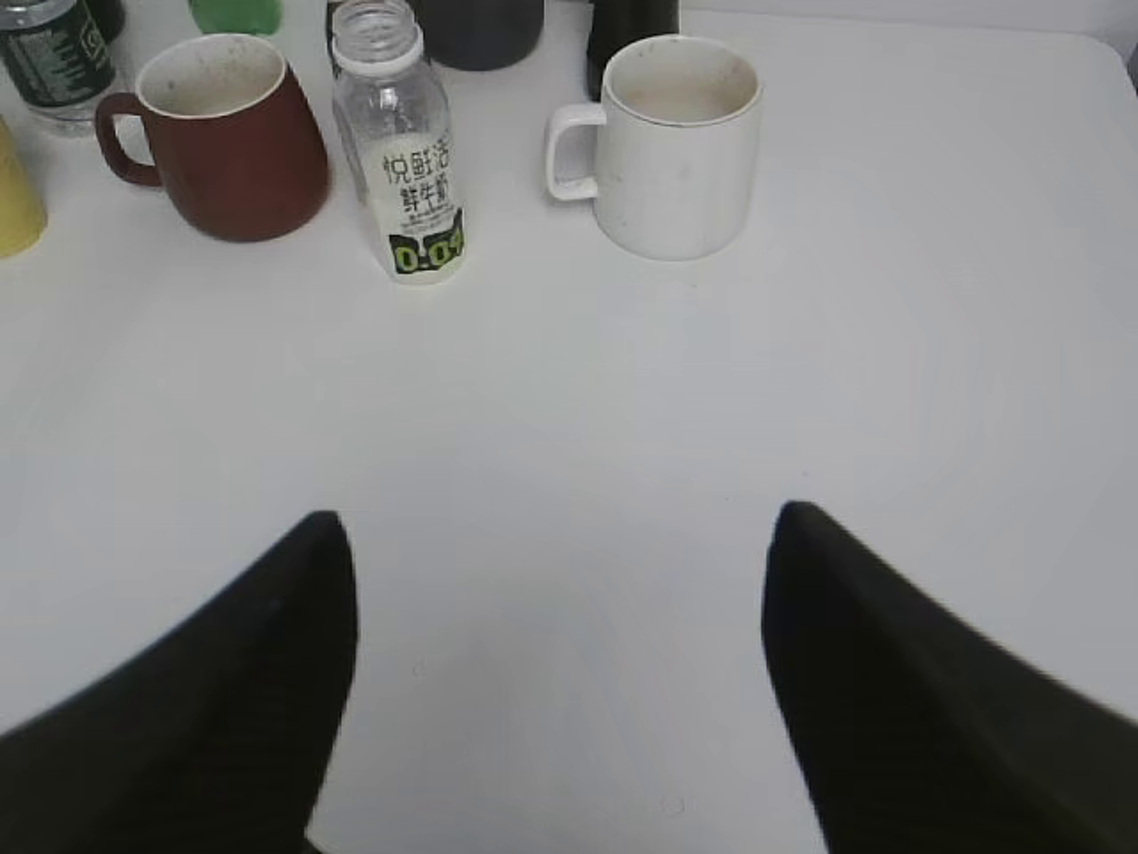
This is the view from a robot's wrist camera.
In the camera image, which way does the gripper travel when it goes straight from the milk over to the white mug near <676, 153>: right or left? Right.
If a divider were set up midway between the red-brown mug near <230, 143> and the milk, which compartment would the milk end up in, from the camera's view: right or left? Right.
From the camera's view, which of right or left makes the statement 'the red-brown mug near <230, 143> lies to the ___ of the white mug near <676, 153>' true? Left.
